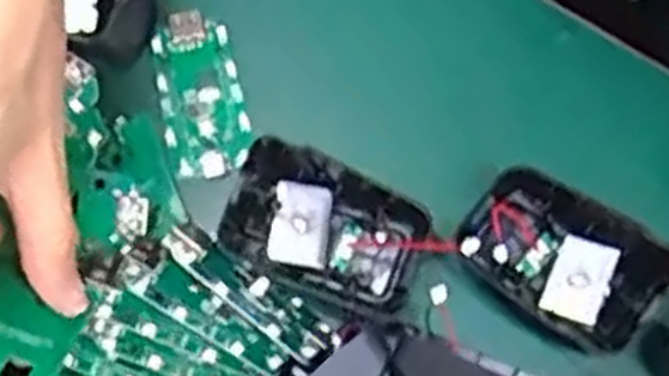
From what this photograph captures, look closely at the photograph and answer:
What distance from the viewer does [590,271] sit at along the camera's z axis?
1.155 feet

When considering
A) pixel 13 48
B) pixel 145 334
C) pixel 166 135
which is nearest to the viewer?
pixel 13 48

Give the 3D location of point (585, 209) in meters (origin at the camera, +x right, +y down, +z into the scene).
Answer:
(0.088, 0.007, 0.361)

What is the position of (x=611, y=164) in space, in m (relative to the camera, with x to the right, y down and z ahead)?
(0.105, -0.009, 0.389)

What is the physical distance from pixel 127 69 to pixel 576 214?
0.175 m

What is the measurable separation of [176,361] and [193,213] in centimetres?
5.8

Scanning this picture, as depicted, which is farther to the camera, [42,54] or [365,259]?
[365,259]

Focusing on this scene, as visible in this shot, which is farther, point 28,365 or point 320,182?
point 320,182

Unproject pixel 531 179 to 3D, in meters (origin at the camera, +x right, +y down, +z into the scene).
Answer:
(0.069, -0.003, 0.360)

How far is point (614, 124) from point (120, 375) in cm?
20.5

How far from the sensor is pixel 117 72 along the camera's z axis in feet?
1.272

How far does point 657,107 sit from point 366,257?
0.130m

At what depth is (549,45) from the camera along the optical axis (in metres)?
0.397

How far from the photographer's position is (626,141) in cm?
39.2

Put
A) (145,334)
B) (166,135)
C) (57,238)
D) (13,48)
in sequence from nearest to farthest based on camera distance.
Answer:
1. (13,48)
2. (57,238)
3. (145,334)
4. (166,135)

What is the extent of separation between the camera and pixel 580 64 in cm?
39.6

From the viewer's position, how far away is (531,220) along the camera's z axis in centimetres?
36.8

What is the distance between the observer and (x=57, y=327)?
323 mm

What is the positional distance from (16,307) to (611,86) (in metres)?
0.233

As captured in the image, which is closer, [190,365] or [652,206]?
[190,365]

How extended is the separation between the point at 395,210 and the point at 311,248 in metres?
0.032

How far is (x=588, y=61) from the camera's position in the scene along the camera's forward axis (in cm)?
39.7

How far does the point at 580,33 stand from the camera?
39.7 cm
